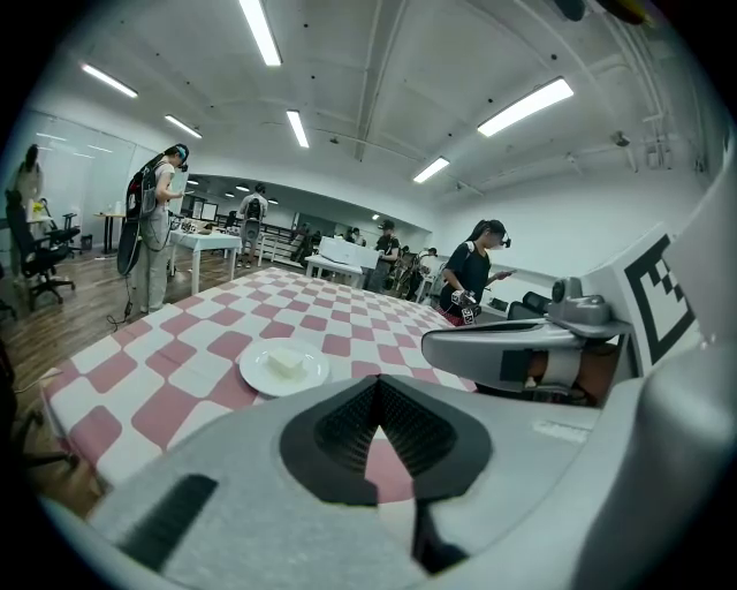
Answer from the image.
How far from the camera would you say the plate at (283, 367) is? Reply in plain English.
0.27 metres or so.
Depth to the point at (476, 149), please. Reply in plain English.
Maybe 2.24 metres.
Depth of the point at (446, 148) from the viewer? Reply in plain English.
Close to 2.53 metres.
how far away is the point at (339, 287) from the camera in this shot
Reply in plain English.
Depth: 0.90 metres.
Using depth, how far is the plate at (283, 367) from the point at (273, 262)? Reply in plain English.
4.63 metres or so.
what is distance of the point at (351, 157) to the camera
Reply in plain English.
I'd estimate 3.81 metres.
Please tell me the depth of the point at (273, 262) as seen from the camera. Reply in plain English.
4.11 metres or so.
